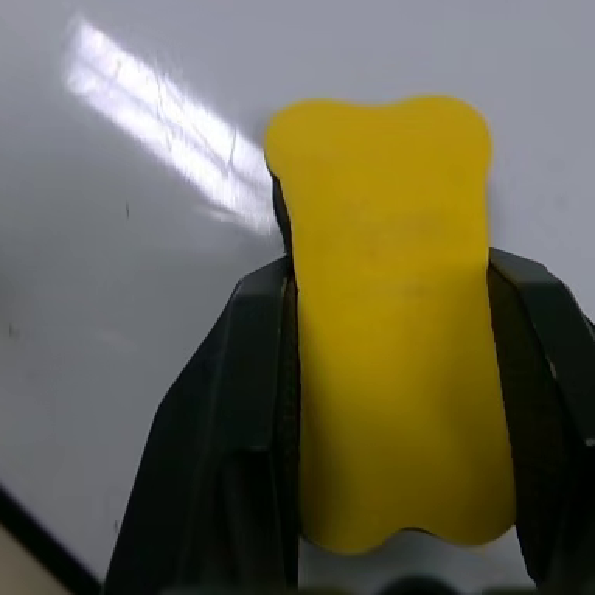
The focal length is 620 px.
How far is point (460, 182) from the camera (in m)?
0.097
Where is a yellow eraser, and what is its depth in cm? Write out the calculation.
Position in the image: (382, 182)
Opposite edges: (375, 108), (404, 526)
Size in the image = sqrt((404 - 375)^2 + (526 - 108)^2) = 419 px
Actual size ≈ 6.2 cm
Depth = focal length * actual size / size in the image = 620 * 6.2 / 419 = 9.2 cm
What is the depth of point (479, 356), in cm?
8.6
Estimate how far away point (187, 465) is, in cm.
6.1
